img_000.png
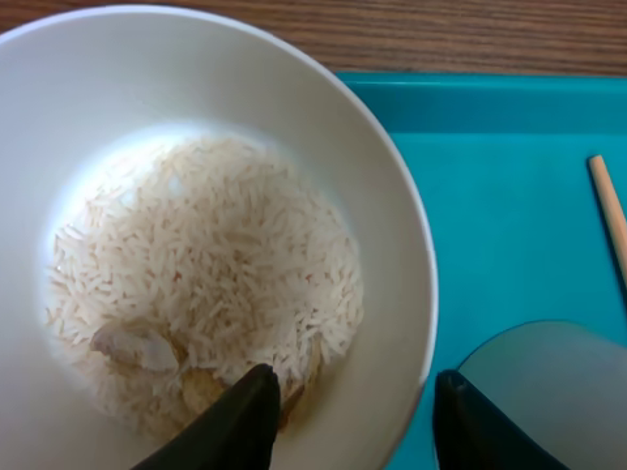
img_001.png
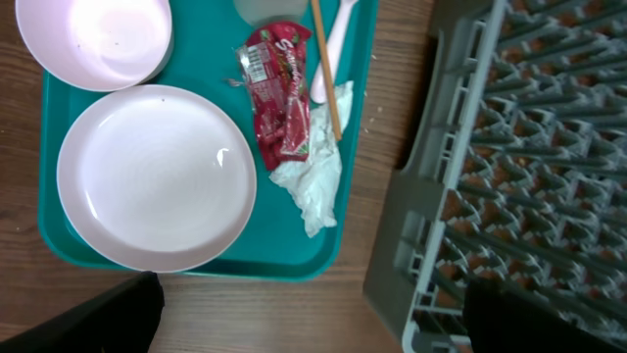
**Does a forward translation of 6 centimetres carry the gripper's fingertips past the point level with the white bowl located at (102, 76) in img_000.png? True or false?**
True

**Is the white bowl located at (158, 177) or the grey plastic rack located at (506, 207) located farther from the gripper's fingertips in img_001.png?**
The grey plastic rack

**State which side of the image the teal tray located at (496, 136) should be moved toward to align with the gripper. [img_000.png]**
Left

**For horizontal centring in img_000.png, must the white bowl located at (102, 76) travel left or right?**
Right

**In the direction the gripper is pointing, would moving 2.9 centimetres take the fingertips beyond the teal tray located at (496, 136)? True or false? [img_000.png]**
False

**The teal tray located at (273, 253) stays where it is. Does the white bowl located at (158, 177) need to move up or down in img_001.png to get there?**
Down

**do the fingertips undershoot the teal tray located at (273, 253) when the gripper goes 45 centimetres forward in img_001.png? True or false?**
False

